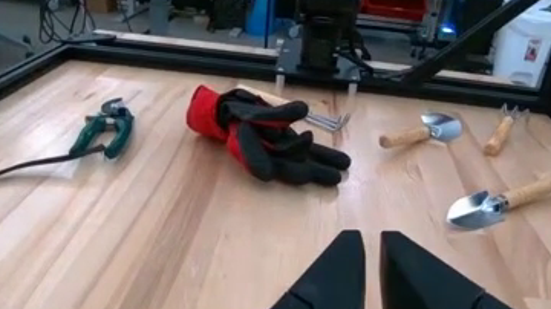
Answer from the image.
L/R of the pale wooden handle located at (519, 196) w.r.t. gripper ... right
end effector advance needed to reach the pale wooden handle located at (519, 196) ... 347 mm
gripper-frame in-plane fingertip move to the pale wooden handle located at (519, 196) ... right 174 mm and down 131 mm
